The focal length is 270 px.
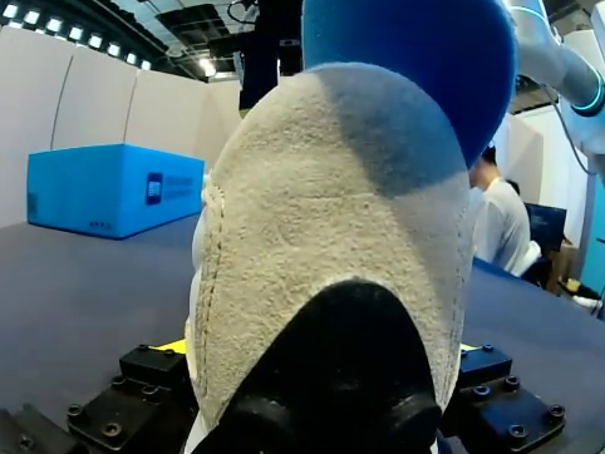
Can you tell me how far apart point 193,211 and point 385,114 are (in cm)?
65.0

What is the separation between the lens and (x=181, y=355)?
7.1cm

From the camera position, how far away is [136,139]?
6.762 ft

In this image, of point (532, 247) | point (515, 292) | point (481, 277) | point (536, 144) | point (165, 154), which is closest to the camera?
point (515, 292)

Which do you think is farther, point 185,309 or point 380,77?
point 185,309

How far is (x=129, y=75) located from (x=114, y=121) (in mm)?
443

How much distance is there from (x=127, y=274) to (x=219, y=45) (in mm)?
222

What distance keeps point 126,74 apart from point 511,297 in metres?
2.764

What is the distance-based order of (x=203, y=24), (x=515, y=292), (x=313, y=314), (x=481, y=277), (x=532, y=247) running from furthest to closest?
1. (x=203, y=24)
2. (x=532, y=247)
3. (x=481, y=277)
4. (x=515, y=292)
5. (x=313, y=314)

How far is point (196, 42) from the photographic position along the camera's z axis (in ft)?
13.639

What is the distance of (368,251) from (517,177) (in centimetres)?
289.5

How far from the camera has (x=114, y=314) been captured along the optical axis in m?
0.150

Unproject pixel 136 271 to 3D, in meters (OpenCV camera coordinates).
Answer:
(-0.172, 0.044, 0.233)

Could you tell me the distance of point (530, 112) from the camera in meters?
2.618

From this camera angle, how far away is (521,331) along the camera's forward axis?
6.51 inches

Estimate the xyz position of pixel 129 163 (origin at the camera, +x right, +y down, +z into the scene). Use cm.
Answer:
(-25.8, -9.5, 32.7)

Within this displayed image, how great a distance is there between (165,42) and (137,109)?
3.686 meters

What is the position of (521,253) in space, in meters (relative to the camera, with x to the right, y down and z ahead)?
(0.803, 0.095, 0.729)

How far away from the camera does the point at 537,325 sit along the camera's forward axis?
0.171m

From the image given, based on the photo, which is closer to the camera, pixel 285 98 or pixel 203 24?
pixel 285 98

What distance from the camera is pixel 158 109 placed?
84.94 inches

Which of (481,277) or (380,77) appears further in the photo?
(481,277)

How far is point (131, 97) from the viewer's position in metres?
1.862
